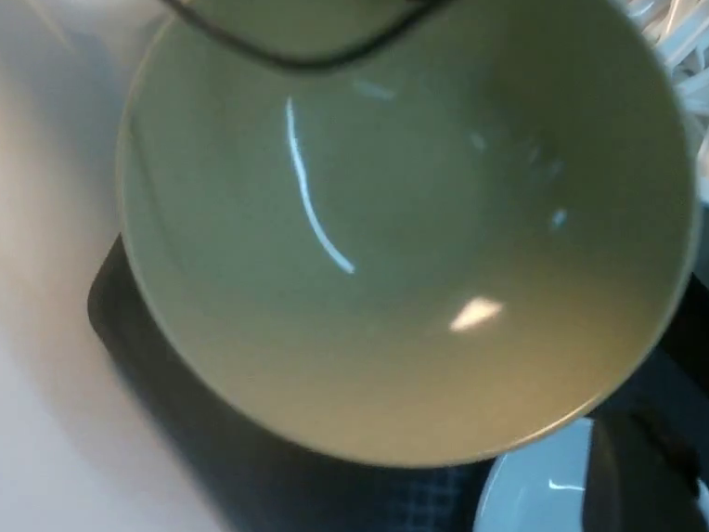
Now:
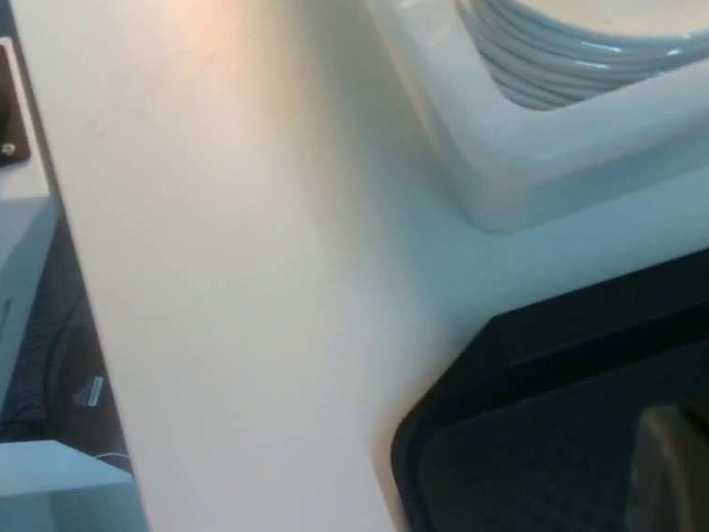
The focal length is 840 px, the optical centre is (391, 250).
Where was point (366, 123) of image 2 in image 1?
[3, 44]
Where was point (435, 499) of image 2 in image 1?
[141, 339]
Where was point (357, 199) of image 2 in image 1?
[11, 111]
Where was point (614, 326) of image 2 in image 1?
hidden
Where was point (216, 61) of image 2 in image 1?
out of view
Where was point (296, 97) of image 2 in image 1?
out of view
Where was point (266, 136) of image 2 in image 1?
out of view
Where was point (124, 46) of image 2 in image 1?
out of view
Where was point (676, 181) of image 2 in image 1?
hidden
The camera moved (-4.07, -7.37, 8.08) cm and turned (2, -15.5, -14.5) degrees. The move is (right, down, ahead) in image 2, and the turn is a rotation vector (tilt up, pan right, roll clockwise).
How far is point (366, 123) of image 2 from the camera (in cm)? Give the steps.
In image 1: (3, 44)
Lens distortion: small
With the camera's turn undone = (3, 44) rotated by (-2, 15.5, 14.5) degrees = (307, 33)
Shift in y = 33 - 123 = -90 px
Pixels from centre = 33 - 250 = -217 px
Depth = (focal length * move down - pixels from centre * move ahead) / shift = (840 * (-7.37) - (-217) * 8.08) / (-90) = (-6190.8 - (-1753.36)) / (-90) = -4437.44 / (-90) = 49.3 cm
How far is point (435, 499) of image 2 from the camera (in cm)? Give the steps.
In image 1: (141, 339)
Lens distortion: small
With the camera's turn undone = (141, 339) rotated by (-2, 15.5, 14.5) degrees = (355, 329)
Shift in y = 329 - 499 = -170 px
Pixels from centre = 329 - 250 = 79 px
Depth = (focal length * move down - pixels from centre * move ahead) / shift = (840 * (-7.37) - 79 * 8.08) / (-170) = (-6190.8 - 638.32) / (-170) = -6829.12 / (-170) = 40.2 cm
